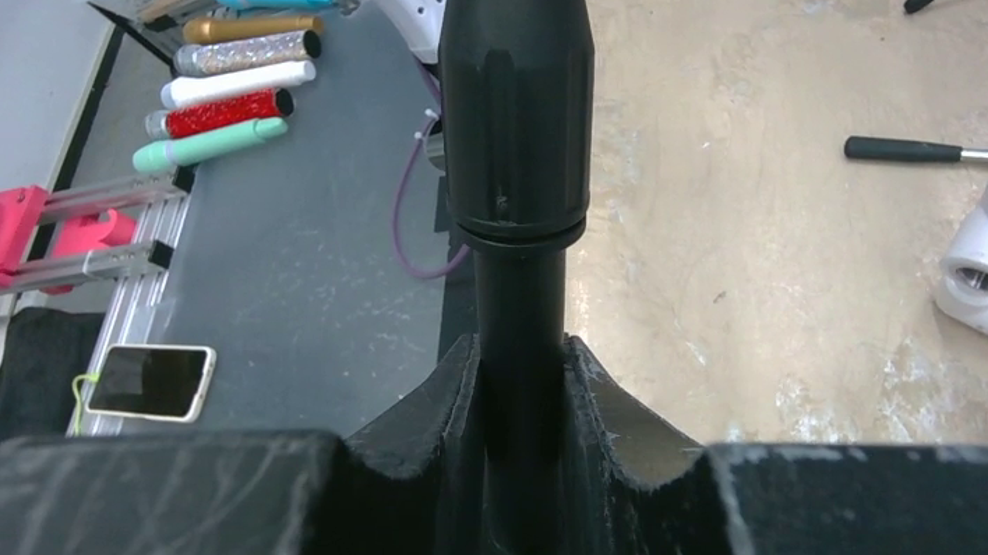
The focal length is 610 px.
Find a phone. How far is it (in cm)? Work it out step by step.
Position in the image: (154, 375)
Endpoints: (148, 418), (154, 344)
Apparent size = sqrt((154 - 148)^2 + (418 - 344)^2) = 74 px
Physical size: about 8.2 cm
Depth = focal length * physical size / apparent size = 610 * 8.2 / 74 = 67.6 cm
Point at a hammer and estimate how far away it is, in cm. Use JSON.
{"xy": [864, 148], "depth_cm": 49.2}
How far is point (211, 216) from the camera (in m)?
0.761
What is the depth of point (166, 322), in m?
0.712
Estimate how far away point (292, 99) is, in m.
0.787
